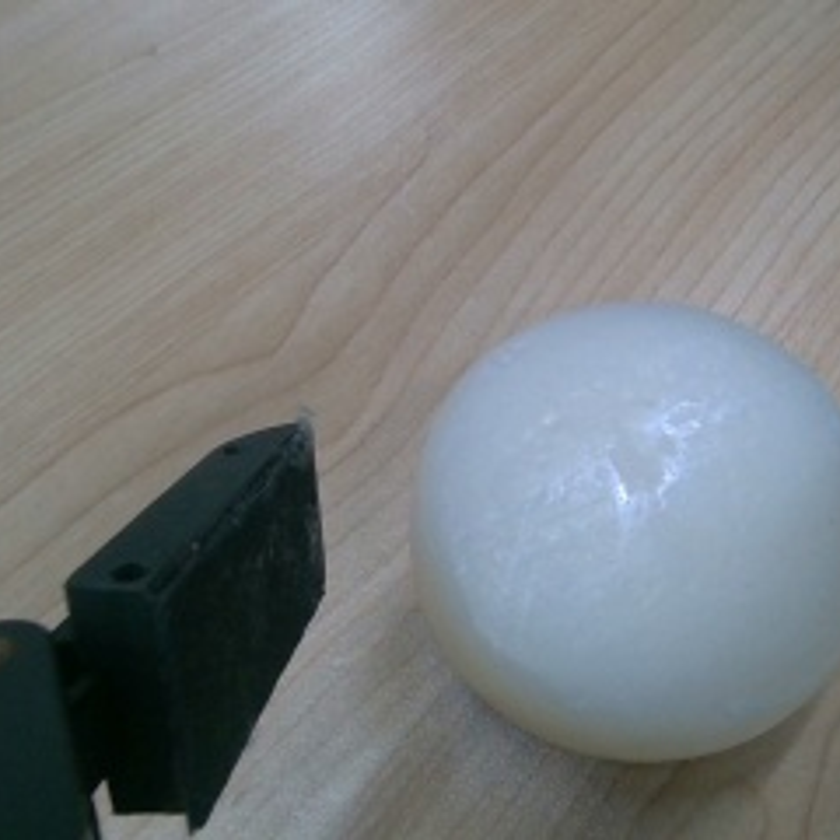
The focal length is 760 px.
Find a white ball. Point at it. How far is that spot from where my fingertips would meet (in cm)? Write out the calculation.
Where the fingertips would meet: pixel (600, 470), depth: about 11.4 cm
White ball: pixel (645, 516), depth: about 9.6 cm
Forward = object depth - fingertip depth = 9.6 - 11.4 = -1.8 cm
Right of the fingertips: about 0.4 cm
Down from the fingertips: about 0.5 cm
Straight-line distance = sqrt(forward^2 + right^2 + down^2) = sqrt((-1.8)^2 + 0.4^2 + 0.5^2) = 1.9 cm
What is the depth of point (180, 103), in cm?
18.6
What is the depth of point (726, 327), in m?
0.114
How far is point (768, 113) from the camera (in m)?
0.179
